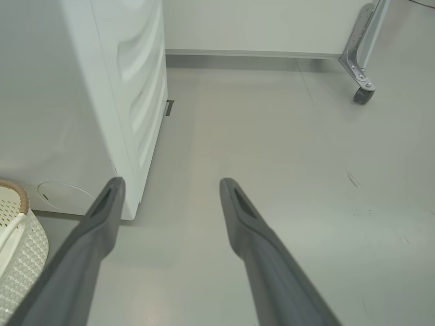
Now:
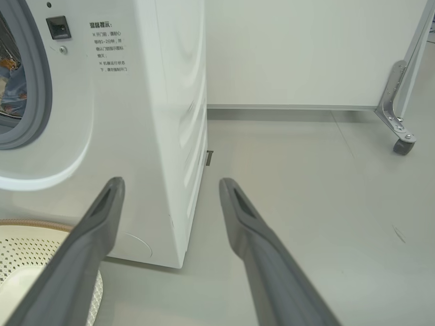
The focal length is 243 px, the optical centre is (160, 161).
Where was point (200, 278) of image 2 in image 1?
[154, 229]
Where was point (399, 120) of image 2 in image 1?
[362, 70]
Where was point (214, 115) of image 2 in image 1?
[175, 63]
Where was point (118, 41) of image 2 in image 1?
out of view
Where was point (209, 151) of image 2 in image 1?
[169, 101]
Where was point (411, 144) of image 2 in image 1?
[371, 93]
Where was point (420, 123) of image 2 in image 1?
[380, 74]
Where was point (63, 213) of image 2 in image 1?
out of view
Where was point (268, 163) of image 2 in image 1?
[230, 112]
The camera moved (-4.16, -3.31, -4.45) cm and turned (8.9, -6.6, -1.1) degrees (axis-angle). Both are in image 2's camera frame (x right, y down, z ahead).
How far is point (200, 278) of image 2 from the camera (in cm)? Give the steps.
In image 1: (154, 229)
Lens distortion: small
With the camera's turn undone = (154, 229) rotated by (-8.9, 6.6, 1.1) degrees = (181, 272)
Parallax in x = 181 - 200 = -19 px
Pixels from centre = 181 - 160 = 21 px
Depth = (focal length * move right - pixels from centre * move ahead) / parallax = (243 * (-4.16) - 21 * (-4.45)) / (-19) = (-1010.88 - (-93.45)) / (-19) = -917.43 / (-19) = 48.3 cm
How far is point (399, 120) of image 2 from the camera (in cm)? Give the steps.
In image 1: (362, 70)
Lens distortion: too large to triangulate
Depth by eye ≈ 71.3 cm
